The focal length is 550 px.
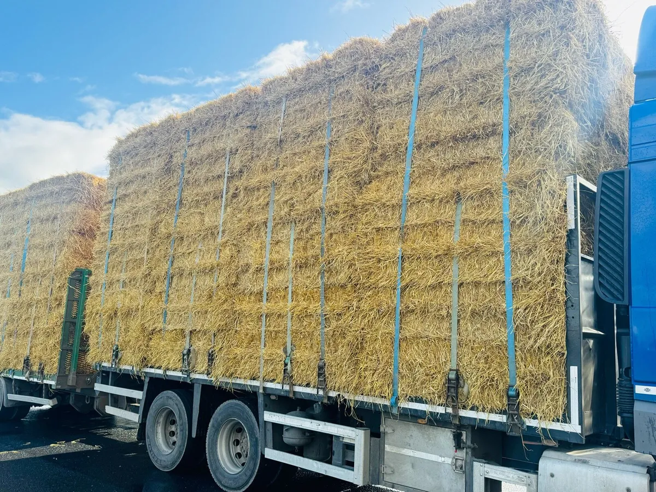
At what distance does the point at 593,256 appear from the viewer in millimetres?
4332

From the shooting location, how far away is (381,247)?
5.67 metres

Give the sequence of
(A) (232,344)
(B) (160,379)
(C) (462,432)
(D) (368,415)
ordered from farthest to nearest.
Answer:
(B) (160,379) > (A) (232,344) > (D) (368,415) > (C) (462,432)

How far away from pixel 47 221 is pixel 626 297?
38.2 ft

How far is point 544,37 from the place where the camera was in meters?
4.96

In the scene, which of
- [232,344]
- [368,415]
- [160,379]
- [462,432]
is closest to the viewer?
[462,432]

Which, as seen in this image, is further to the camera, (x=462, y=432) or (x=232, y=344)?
(x=232, y=344)

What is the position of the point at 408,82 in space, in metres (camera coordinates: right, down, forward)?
(0.87, -1.78, 5.98)

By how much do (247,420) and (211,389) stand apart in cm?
103

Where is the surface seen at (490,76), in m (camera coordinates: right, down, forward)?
(1.56, -1.62, 5.27)

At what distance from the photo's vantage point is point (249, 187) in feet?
24.6

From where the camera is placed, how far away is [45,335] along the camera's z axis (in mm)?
11008

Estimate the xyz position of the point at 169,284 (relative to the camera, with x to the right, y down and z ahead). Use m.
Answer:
(-2.42, 0.59, 8.39)

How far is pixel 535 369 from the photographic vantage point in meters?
4.44

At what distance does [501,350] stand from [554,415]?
65 cm

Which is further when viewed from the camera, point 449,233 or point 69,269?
point 69,269

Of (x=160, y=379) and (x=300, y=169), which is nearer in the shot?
(x=300, y=169)

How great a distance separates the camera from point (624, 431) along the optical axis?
4.44m

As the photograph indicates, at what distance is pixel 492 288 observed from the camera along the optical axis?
4.80 meters

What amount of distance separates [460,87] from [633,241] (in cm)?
227

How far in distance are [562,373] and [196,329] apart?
501cm

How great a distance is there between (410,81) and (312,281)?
2472mm

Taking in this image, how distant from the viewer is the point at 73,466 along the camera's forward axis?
8461 mm
